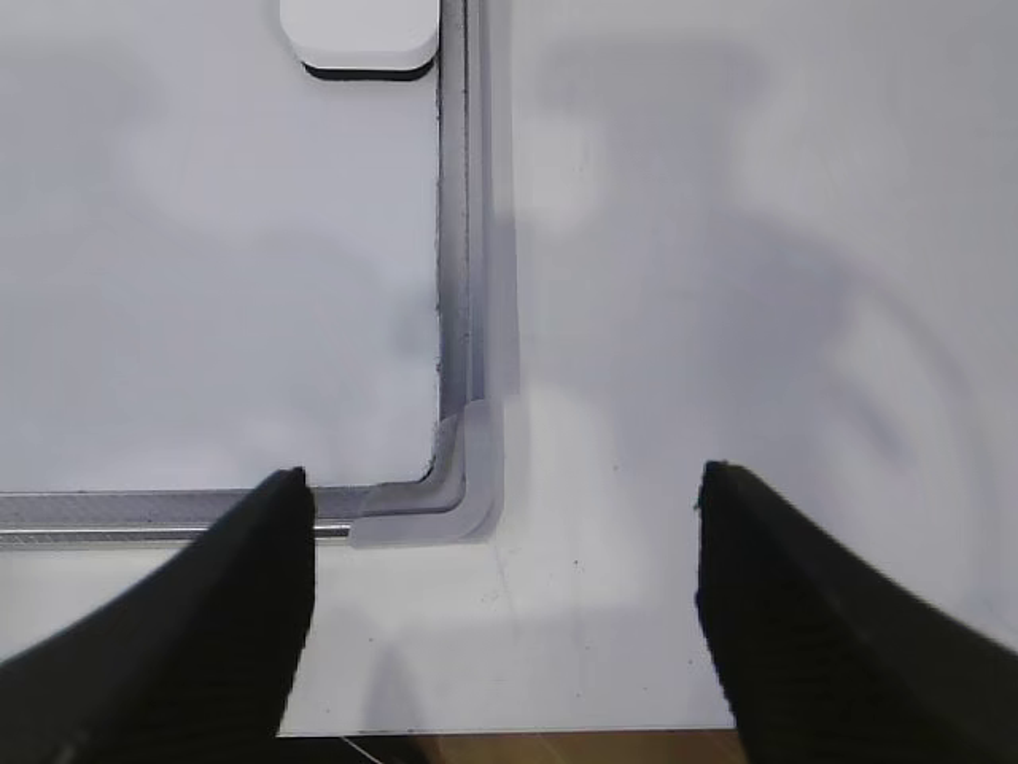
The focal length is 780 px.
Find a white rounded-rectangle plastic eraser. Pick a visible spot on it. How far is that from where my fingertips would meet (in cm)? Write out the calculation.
Where the fingertips would meet: pixel (505, 516), depth ≈ 12.1 cm
White rounded-rectangle plastic eraser: pixel (338, 35), depth ≈ 30.1 cm
Ahead = object depth - fingertip depth = 30.1 - 12.1 = 18.0 cm
Right of the fingertips ≈ -6.6 cm
Down from the fingertips ≈ -14.7 cm
Total distance = sqrt(ahead^2 + right^2 + down^2) = sqrt(18.0^2 + (-6.6)^2 + (-14.7)^2) = 24.2 cm
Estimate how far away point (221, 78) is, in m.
0.319
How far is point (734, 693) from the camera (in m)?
0.108
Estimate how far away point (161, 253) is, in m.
0.292
